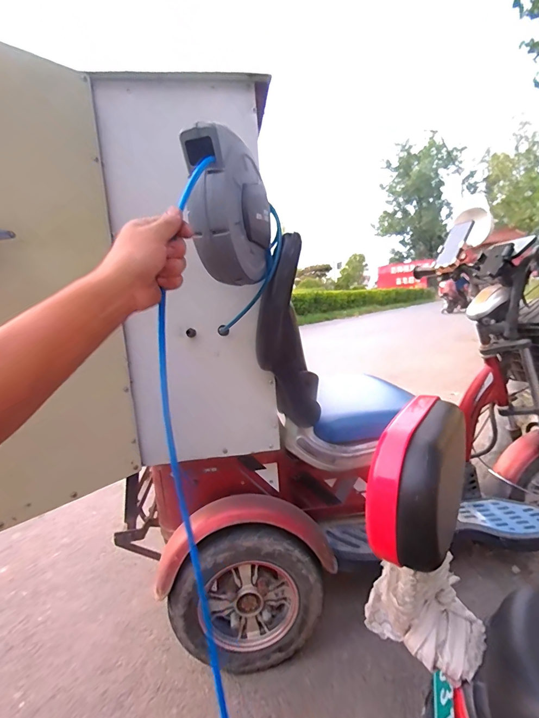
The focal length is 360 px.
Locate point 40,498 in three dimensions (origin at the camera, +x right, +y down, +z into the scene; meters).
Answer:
(-0.384, 0.234, 0.598)

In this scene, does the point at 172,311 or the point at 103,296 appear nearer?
the point at 103,296

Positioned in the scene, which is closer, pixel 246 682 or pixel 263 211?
pixel 263 211

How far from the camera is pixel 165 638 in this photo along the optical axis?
90.5 cm

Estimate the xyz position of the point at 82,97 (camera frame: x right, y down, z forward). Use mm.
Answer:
(-326, -455, 621)

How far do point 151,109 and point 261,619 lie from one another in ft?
3.552

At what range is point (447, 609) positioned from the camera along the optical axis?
1.097ft

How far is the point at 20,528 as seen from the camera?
57.32 inches

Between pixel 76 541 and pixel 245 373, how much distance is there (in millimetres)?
1113

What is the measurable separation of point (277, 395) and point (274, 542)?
0.313m

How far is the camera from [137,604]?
1.037m

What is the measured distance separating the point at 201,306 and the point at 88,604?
96.3 centimetres

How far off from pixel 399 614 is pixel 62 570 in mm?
1298

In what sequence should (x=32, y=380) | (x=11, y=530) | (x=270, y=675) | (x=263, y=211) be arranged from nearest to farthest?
(x=32, y=380) → (x=263, y=211) → (x=270, y=675) → (x=11, y=530)

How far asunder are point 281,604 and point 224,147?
91.0 cm

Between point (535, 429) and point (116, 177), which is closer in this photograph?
point (116, 177)

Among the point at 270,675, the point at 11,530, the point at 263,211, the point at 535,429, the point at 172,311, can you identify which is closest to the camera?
the point at 263,211

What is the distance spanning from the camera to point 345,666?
2.564 ft

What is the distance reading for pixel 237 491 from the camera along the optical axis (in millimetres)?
856

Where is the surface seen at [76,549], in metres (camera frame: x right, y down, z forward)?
(-0.702, 0.694, 1.297)

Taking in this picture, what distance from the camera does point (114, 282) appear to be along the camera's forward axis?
0.347 metres

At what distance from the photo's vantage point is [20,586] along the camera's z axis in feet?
3.757

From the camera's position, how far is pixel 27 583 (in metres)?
1.158
